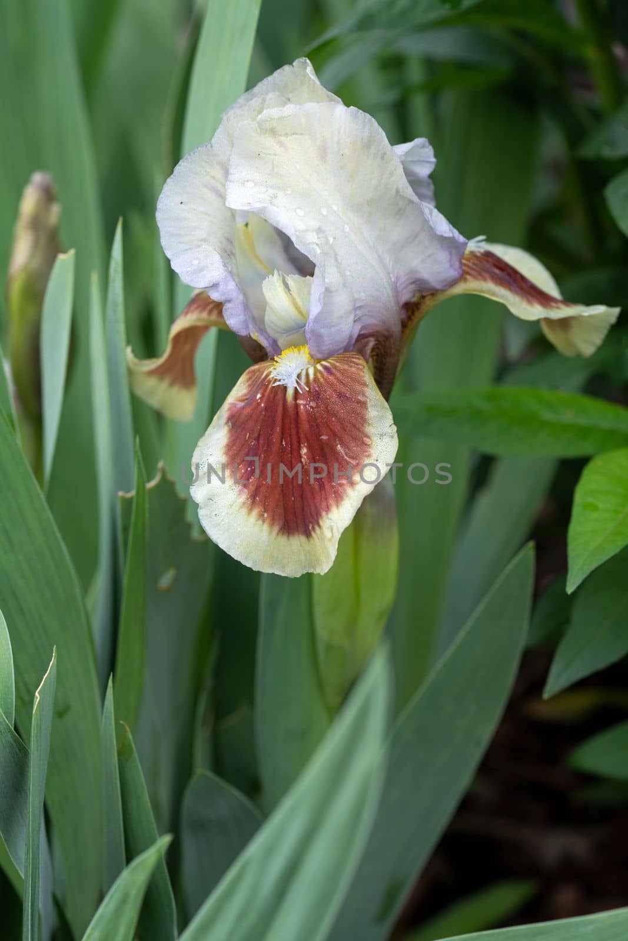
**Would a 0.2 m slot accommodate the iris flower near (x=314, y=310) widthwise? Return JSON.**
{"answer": true}

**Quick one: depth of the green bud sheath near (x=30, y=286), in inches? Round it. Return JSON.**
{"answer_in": 11}

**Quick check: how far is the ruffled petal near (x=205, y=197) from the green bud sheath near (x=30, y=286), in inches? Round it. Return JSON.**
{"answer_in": 3}

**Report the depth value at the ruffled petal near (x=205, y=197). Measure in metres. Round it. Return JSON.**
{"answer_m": 0.23}

